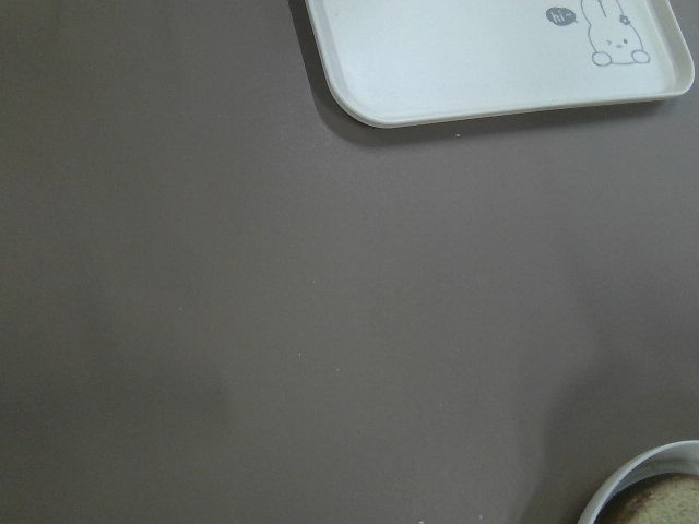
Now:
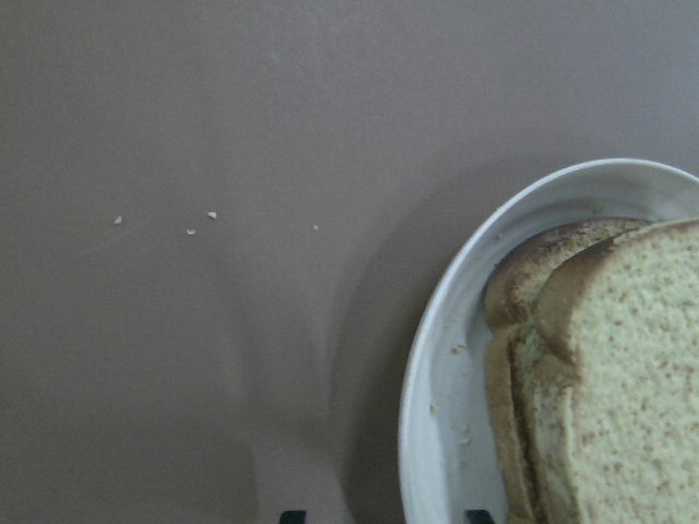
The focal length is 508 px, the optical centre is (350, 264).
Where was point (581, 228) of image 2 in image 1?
[650, 493]
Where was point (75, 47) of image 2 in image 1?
[333, 427]
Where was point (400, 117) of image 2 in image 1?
[520, 425]
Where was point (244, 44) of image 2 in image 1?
[423, 399]
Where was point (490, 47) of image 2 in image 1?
[568, 359]
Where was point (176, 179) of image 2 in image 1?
[397, 502]
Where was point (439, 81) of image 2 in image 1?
[540, 392]
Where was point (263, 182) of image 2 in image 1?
[446, 492]
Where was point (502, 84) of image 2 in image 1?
[580, 383]
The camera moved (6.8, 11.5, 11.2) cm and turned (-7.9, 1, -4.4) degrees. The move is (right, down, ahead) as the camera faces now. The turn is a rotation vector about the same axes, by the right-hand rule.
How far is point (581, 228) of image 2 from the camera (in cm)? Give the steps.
Match in image 1: (650, 493)
Lens distortion: small
Without the rotation = (650, 493) rotated by (7.9, -1, 4.4) degrees = (608, 432)
Parallax in y = 432 - 228 = 204 px
Pixels from centre = 432 - 264 = 168 px
Depth = (focal length * move down - pixels from centre * move ahead) / parallax = (508 * 11.5 - 168 * 11.2) / 204 = (5842 - 1881.6) / 204 = 3960.4 / 204 = 19.4 cm
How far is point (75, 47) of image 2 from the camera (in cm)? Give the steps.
Match in image 1: (333, 427)
Lens distortion: small
Without the rotation = (333, 427) rotated by (7.9, -1, 4.4) degrees = (315, 351)
Parallax in y = 351 - 47 = 304 px
Pixels from centre = 351 - 264 = 87 px
Depth = (focal length * move down - pixels from centre * move ahead) / parallax = (508 * 11.5 - 87 * 11.2) / 304 = (5842 - 974.4) / 304 = 4867.6 / 304 = 16.0 cm
